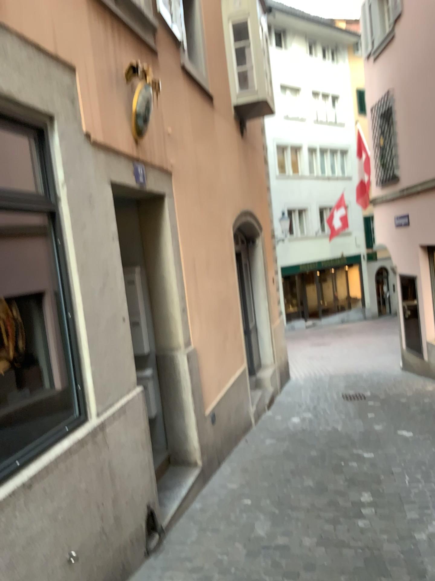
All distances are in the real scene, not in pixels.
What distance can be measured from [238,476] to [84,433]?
226 centimetres

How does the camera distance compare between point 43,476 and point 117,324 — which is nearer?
point 43,476

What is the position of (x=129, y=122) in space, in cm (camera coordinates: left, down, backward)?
(65, -122, -357)

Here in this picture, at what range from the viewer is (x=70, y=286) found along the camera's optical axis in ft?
8.75

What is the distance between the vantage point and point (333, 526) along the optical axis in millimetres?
3369

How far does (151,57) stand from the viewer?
409 cm

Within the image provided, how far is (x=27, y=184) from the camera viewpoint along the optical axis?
2.78 meters

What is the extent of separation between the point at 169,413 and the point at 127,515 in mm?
1501

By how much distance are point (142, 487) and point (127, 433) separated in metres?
0.42

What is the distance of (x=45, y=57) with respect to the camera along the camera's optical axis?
2574 millimetres

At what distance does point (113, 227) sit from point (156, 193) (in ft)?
3.04

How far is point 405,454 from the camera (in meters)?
4.67

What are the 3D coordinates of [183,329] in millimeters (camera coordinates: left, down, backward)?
(311, 359, -4355)

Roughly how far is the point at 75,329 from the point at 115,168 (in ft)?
4.02

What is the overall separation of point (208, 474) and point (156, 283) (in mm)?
1850

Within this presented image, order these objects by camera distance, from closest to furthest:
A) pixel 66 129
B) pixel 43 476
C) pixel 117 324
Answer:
pixel 43 476 → pixel 66 129 → pixel 117 324

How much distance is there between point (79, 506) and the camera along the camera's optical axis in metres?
2.46

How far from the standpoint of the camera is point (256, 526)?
3461mm

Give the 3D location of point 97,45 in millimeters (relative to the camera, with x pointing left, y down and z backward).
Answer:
(776, -1559, -3127)

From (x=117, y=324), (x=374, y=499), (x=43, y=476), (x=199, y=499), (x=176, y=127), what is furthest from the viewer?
(x=176, y=127)

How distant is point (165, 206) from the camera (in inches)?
166

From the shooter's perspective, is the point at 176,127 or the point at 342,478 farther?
the point at 176,127
